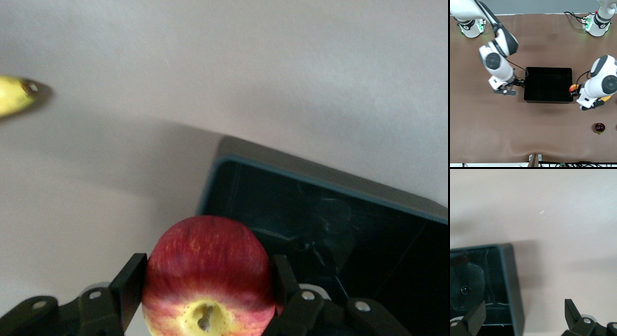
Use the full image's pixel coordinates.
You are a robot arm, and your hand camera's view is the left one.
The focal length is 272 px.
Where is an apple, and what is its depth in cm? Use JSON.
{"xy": [209, 276], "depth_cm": 12.1}
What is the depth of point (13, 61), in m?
0.278
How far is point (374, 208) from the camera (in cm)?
35.2
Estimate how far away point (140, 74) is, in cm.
28.5
